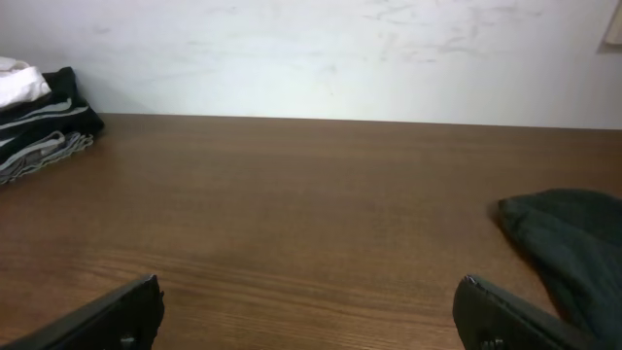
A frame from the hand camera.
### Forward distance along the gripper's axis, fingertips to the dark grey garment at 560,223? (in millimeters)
I'd say 219 mm.

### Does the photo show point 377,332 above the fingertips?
No.

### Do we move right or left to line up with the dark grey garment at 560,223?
Pretty sure it's right.

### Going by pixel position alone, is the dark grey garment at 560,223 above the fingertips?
Yes.

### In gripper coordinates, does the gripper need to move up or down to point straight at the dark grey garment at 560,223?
Go down.

